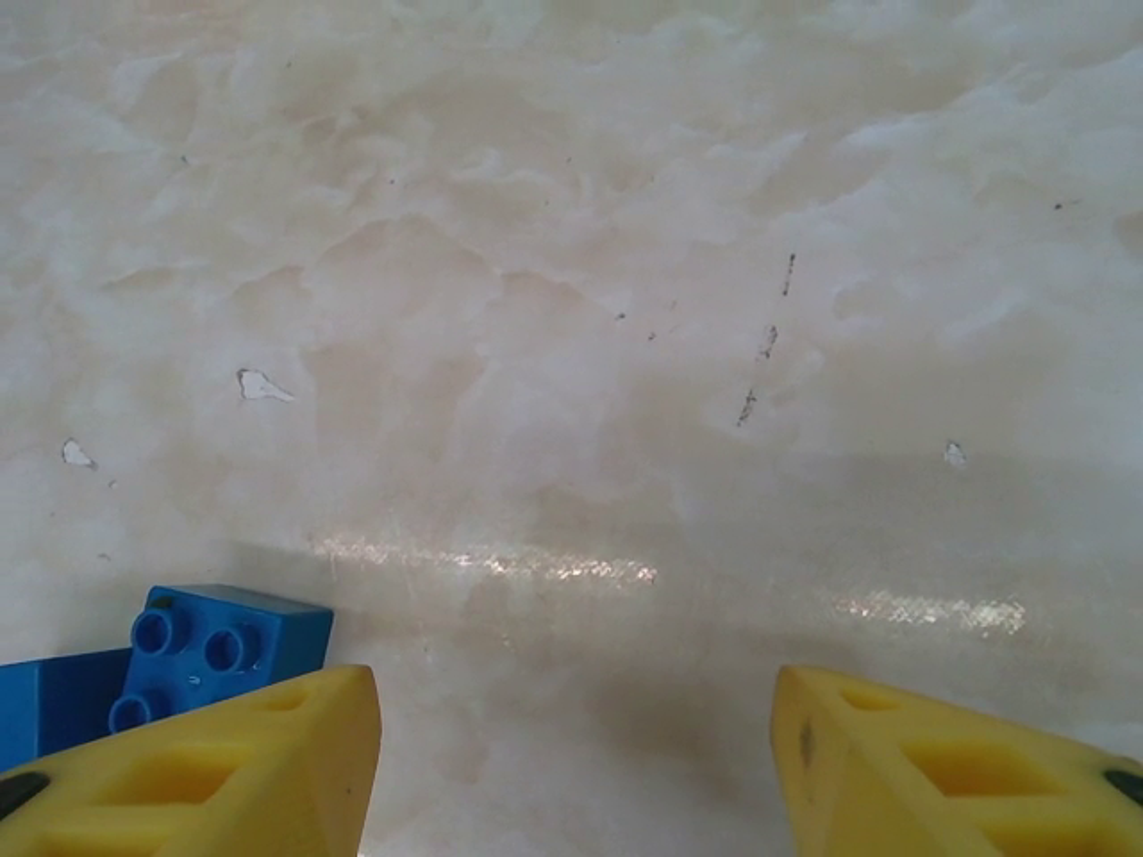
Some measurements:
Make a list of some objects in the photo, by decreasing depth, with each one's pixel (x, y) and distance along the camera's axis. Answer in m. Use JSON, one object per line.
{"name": "blue toy building block", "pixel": [195, 647], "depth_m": 0.137}
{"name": "blue toy building block", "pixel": [50, 706], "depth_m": 0.130}

